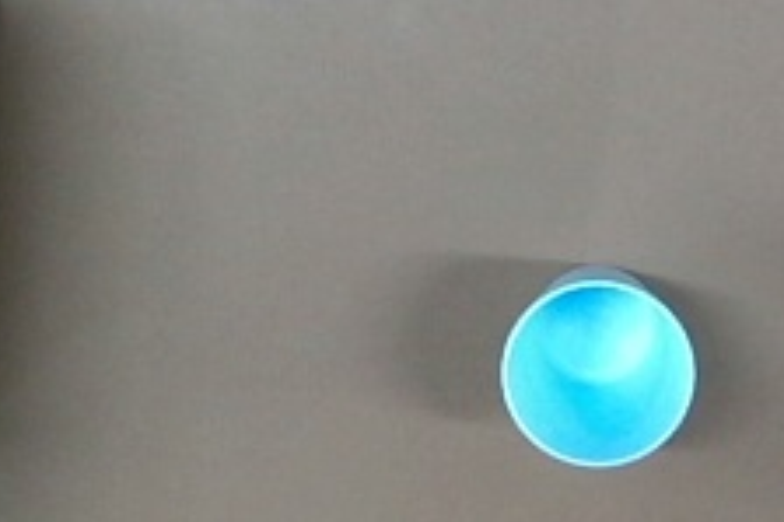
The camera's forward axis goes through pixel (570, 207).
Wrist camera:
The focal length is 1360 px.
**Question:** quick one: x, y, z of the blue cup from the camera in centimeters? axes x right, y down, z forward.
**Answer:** 1.3, 7.4, 62.4

